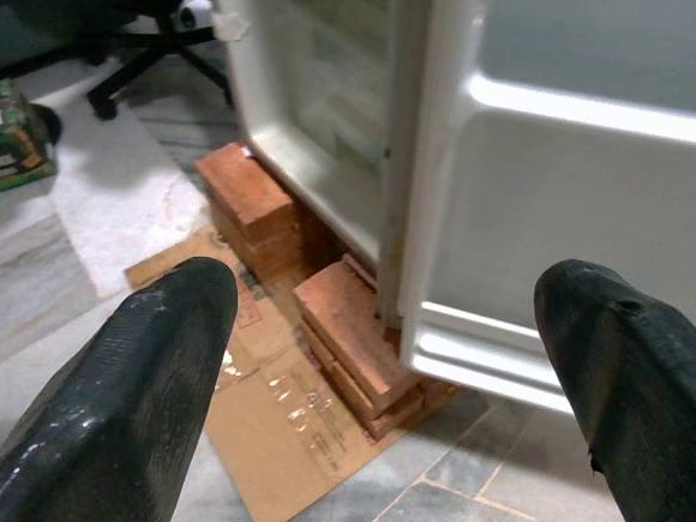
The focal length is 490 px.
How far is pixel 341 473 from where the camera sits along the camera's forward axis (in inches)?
29.52

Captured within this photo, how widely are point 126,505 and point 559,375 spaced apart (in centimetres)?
7.6

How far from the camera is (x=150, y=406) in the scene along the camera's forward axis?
6.2cm

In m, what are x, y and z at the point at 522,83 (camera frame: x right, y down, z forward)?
(0.104, -0.105, 0.285)

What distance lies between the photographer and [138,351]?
0.063 m

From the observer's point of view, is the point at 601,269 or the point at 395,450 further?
the point at 395,450

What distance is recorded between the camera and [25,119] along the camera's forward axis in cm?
111.3

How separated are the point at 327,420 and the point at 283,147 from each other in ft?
1.528

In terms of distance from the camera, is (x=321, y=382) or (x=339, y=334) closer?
(x=339, y=334)

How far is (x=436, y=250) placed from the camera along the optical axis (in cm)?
40.2

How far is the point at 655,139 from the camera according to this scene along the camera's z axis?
10.33 inches

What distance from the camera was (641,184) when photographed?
0.292m

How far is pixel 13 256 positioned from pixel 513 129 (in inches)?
43.50

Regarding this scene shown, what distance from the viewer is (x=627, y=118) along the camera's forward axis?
26.4 cm

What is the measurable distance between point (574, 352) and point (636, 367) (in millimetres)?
18

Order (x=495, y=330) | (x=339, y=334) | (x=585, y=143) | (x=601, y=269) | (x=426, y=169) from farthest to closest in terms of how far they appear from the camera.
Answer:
(x=339, y=334) → (x=495, y=330) → (x=426, y=169) → (x=585, y=143) → (x=601, y=269)

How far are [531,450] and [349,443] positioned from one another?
0.287 metres

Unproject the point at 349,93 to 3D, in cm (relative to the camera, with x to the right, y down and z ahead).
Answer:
(0.3, -23.4, 67.7)

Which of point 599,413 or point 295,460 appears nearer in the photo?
point 599,413

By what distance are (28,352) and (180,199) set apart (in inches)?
16.91

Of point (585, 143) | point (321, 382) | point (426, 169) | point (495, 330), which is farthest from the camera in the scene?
point (321, 382)

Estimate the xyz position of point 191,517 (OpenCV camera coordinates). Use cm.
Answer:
(-23.3, 38.3, 72.8)

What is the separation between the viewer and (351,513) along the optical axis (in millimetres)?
720
